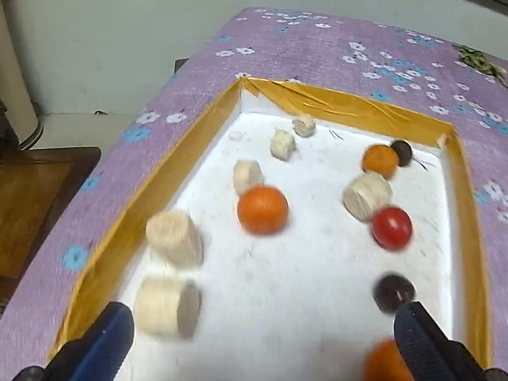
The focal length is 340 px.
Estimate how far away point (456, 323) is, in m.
0.19
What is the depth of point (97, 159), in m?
0.70
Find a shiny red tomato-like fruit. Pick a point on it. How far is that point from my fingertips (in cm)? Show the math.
Where the fingertips would meet: pixel (261, 296), depth ≈ 13.1 cm
Shiny red tomato-like fruit: pixel (392, 228), depth ≈ 21.9 cm
Ahead = object depth - fingertip depth = 21.9 - 13.1 = 8.8 cm
Right of the fingertips ≈ 8.9 cm
Down from the fingertips ≈ -2.1 cm
Straight-line distance = sqrt(ahead^2 + right^2 + down^2) = sqrt(8.8^2 + 8.9^2 + (-2.1)^2) = 12.7 cm
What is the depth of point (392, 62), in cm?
47.4
